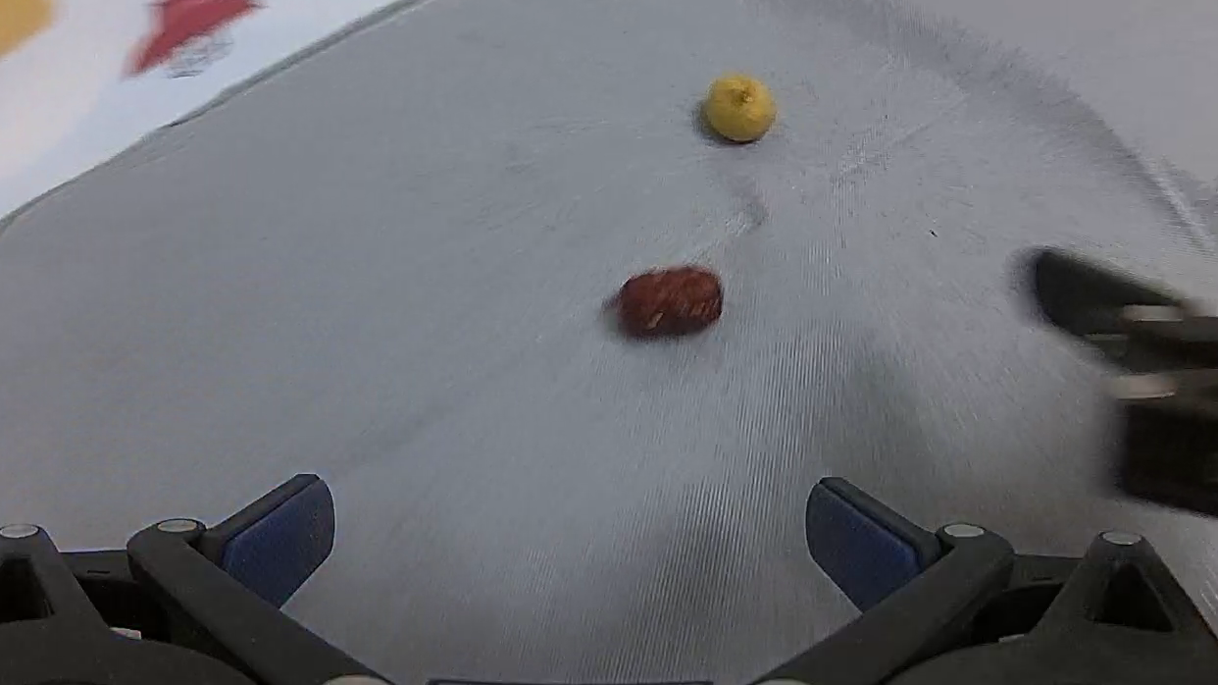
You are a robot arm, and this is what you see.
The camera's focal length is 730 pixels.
1. Judging by the image, how wide do you think the dark date-like fruit is?
About 0.8 inches
2. What's the end-to-end length of the dark date-like fruit?
About 1.2 inches
3. I'd like the distance from the camera to the dark date-like fruit.
About 8.4 inches
